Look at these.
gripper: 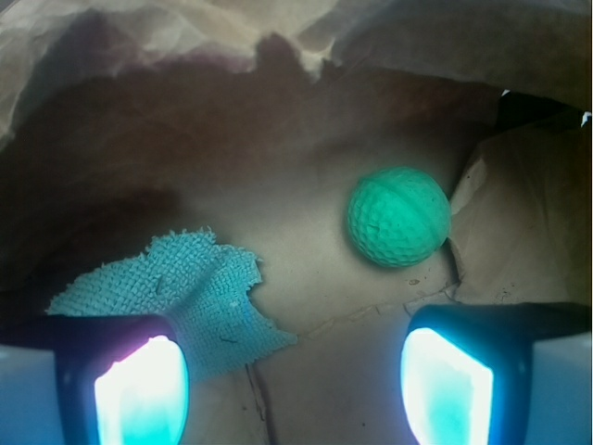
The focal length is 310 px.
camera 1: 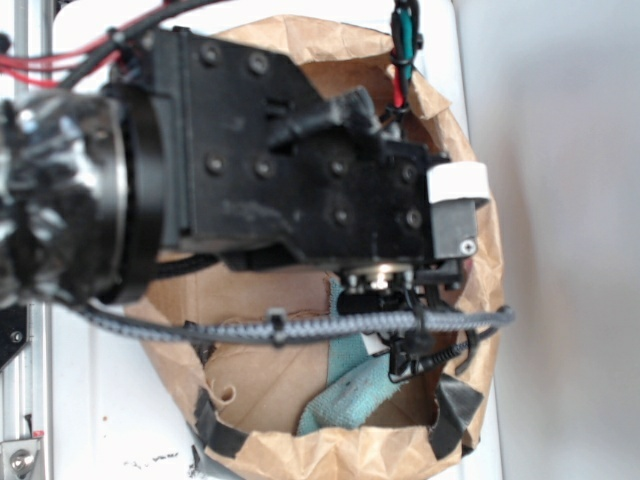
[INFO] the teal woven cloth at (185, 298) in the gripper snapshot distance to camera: 11.8 cm
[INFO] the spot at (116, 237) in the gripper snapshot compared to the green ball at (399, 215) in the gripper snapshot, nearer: the green ball at (399, 215) in the gripper snapshot
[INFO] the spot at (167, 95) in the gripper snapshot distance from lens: 8.8 cm
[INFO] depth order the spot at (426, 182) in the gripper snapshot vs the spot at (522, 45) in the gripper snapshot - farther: the spot at (426, 182) in the gripper snapshot
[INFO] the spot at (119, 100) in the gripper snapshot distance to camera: 8.2 cm
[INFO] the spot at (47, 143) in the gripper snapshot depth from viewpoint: 8.2 cm
